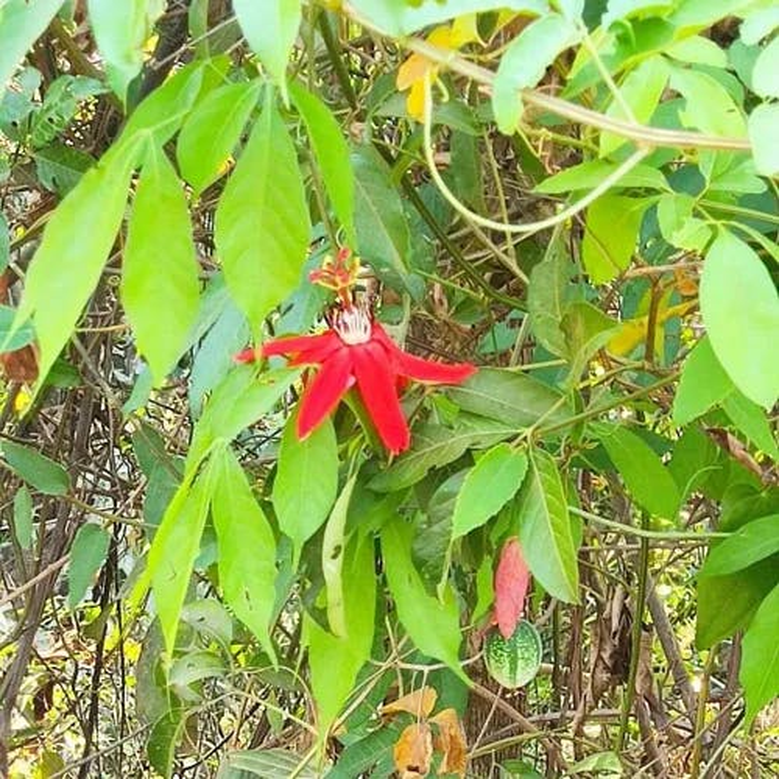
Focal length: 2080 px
The maximum extent of the green leaf near 72,256 is roughly 0.086 m.
From where the picture was taken, the vine stem near 636,633 is about 1.299 m away.
From one end to the other, the red passion flower near 357,368 is roughly 0.087 m.
The maximum extent of the palmate leaf near 159,267 is roughly 0.083 m.
